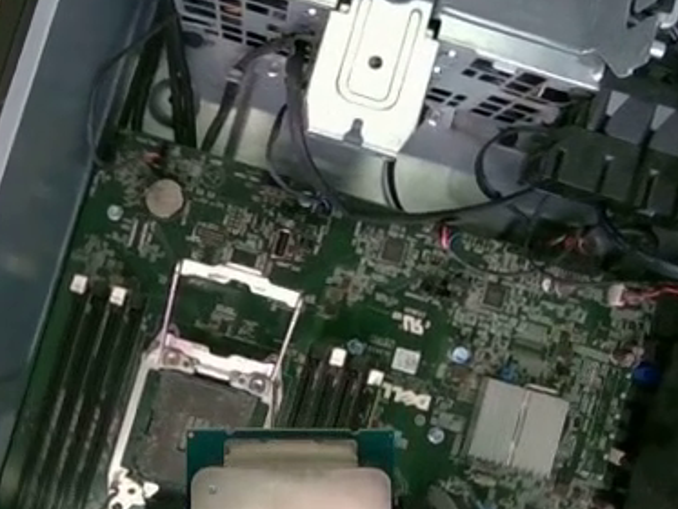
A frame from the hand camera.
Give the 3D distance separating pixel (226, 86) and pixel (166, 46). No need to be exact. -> 4 cm.
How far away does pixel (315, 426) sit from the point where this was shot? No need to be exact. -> 37 cm.
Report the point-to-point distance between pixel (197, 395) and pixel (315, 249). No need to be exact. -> 10 cm.
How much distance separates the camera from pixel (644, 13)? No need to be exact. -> 27 cm.
